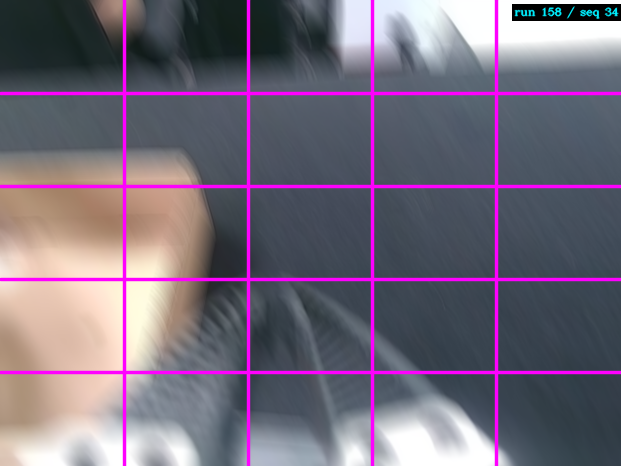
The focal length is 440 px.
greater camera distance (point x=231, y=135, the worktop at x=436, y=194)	point x=231, y=135
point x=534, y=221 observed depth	255 mm
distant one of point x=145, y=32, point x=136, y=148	point x=145, y=32
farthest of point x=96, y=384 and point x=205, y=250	point x=205, y=250
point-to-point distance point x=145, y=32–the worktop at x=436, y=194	474 mm
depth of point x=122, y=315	227 mm
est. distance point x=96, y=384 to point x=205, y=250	85 mm
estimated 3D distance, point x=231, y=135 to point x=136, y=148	66 mm
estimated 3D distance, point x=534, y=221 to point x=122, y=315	232 mm
